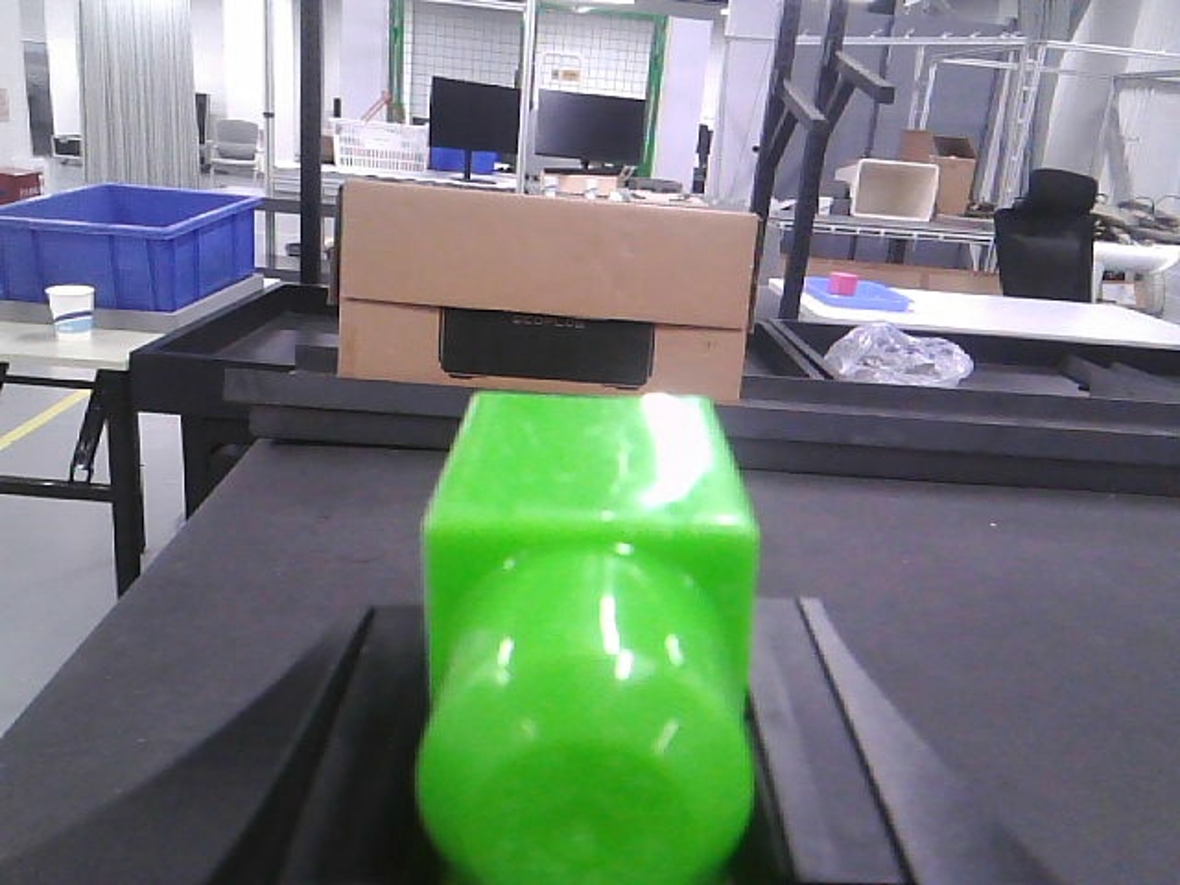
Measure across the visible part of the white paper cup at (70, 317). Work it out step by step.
Actual size ≈ 8.6 cm
Edge pixels: (70, 284), (70, 340)
Apparent size = 340 - 284 = 56 px
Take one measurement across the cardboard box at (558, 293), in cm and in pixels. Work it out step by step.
Actual size ≈ 44.3 cm
Edge pixels: (340, 276), (748, 308)
Apparent size = √((748 - 340)² + (308 - 276)²) = 409 px
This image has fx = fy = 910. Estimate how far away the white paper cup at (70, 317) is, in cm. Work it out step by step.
Distance from the camera = focal length × actual size / apparent size = 910 × 8.6 / 56 = 139.8 cm
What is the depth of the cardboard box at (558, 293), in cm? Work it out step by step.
Distance from the camera = focal length × actual size / apparent size = 910 × 44.3 / 409 = 98.6 cm
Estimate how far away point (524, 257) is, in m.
0.990
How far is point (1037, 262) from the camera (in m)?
2.976
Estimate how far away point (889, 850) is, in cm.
7.2
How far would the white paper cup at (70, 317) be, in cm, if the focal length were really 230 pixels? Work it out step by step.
Distance from the camera = focal length × actual size / apparent size = 230 × 8.6 / 56 = 35.3 cm
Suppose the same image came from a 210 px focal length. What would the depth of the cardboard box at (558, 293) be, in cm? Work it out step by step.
Distance from the camera = focal length × actual size / apparent size = 210 × 44.3 / 409 = 22.7 cm
